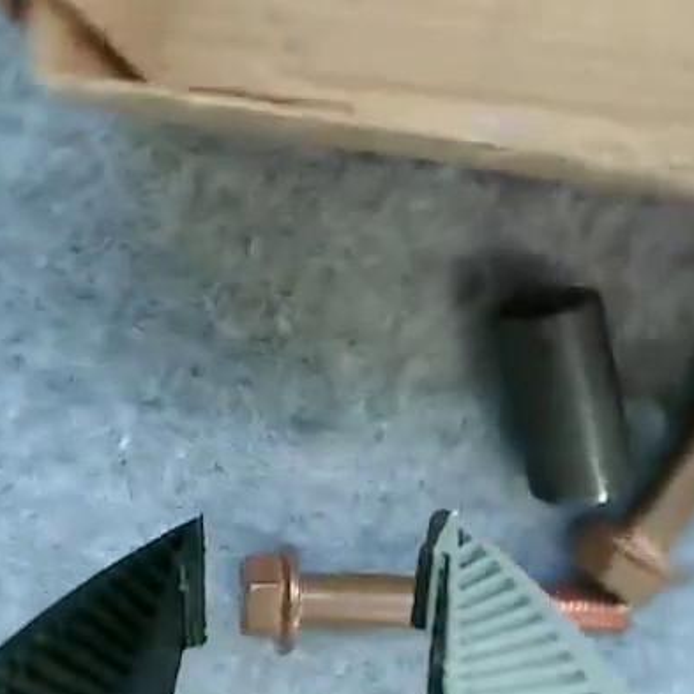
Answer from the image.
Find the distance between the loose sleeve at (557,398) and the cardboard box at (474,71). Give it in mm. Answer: 51
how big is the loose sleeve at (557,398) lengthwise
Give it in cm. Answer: 3.8
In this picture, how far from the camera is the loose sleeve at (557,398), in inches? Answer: 5.0
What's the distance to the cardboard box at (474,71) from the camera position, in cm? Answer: 11.7
